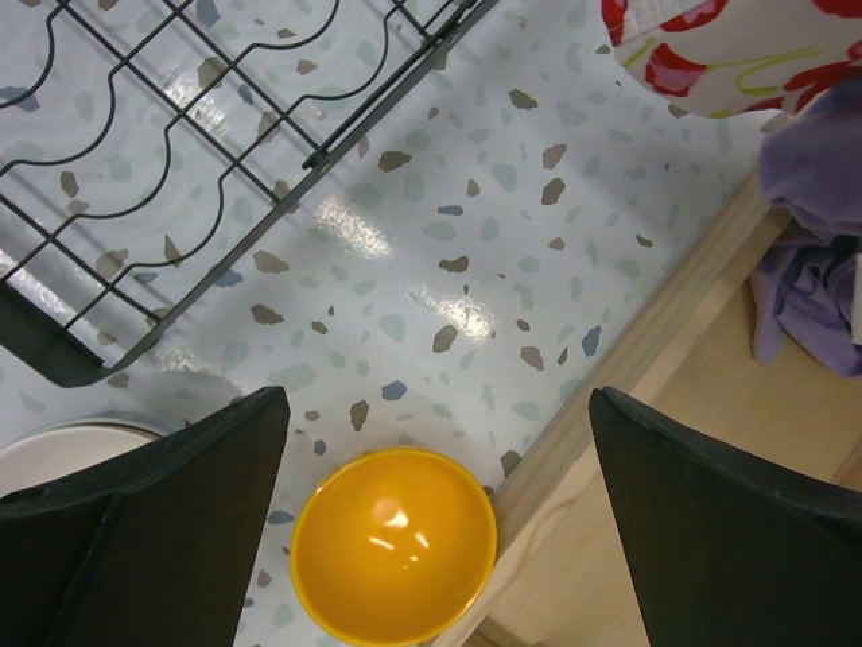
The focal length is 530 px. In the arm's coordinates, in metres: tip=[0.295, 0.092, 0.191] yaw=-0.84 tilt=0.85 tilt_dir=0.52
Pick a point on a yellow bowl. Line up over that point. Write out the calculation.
Yellow bowl: at (393, 549)
Going straight down, the gripper lands at: (372, 346)
Gap right in the image ≈ 0.009 m
Gap up in the image ≈ -0.120 m
Image right, in the arm's axes = (cos(yaw), sin(yaw)) = (cos(-0.84), sin(-0.84)) = (0.667, -0.745)
Image up, in the arm's axes = (-sin(yaw), cos(yaw)) = (0.745, 0.667)
Move = gap right · image right + gap up · image up = 0.009 · (0.667, -0.745) + (-0.120) · (0.745, 0.667) = (-0.083, -0.087) m
Target = tip + move = (0.295, 0.092) + (-0.083, -0.087) = (0.212, 0.005) m
Distance to move = √((-0.083)² + (-0.087)²) = 0.120 m
Lined up before the move (within 0.02 m)? 0.120 ≥ 0.02, so no
